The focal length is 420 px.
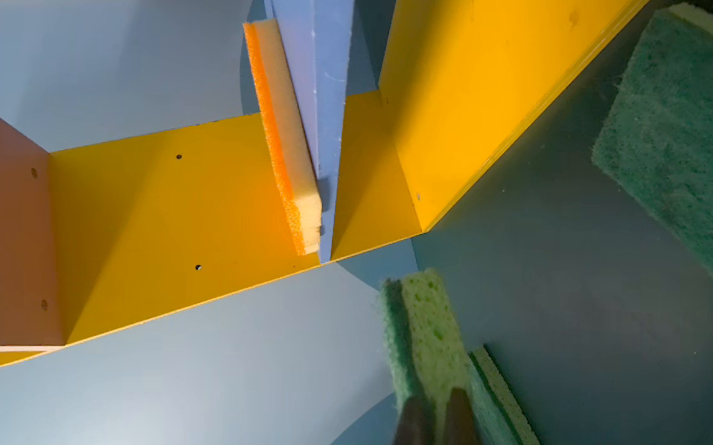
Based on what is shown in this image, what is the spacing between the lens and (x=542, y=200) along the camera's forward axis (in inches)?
10.72

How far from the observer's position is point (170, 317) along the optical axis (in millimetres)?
678

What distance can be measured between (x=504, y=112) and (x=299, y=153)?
14.0 centimetres

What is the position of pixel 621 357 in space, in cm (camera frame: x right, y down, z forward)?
(15.9, 7.5, 23.6)

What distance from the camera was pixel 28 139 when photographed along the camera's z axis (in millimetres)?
493

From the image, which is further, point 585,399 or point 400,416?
point 585,399

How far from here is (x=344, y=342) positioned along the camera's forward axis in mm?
722

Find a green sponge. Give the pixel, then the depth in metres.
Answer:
(422, 332), 0.112 metres

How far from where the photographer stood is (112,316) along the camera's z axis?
0.493m

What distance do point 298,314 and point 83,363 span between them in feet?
0.932

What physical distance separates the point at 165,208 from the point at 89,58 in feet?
0.891

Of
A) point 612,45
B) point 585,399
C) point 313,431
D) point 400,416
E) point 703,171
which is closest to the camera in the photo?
point 400,416

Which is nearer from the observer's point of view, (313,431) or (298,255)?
(298,255)

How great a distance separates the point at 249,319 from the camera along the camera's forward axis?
0.694 metres

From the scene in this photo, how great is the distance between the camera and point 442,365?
0.105 metres

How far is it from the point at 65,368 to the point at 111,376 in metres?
0.054

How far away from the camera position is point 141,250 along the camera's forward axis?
51.0 centimetres

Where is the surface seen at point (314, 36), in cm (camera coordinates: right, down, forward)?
(-1.2, -5.4, 12.8)
